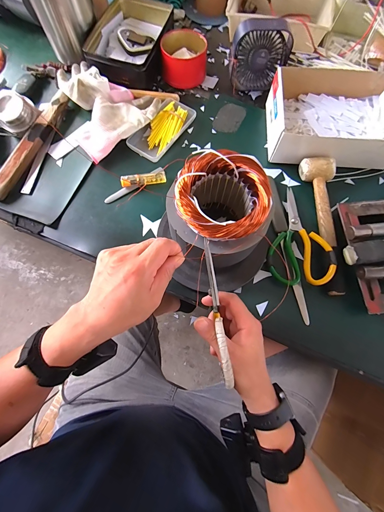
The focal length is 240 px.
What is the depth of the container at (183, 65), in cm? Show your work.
Opposite edges: (183, 28), (183, 89)
True span across the view ≈ 14.1 cm
Span in the image = 89 - 28 = 61 px
Depth = focal length × true span / span in the image = 240 × 14.1 / 61 = 55.5 cm
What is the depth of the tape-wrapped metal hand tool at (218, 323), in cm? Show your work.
Opposite edges: (204, 240), (231, 388)
True span across the view ≈ 18.7 cm
Span in the image = √((231 - 204)² + (388 - 240)²) = 150 px
Depth = focal length × true span / span in the image = 240 × 18.7 / 150 = 29.9 cm
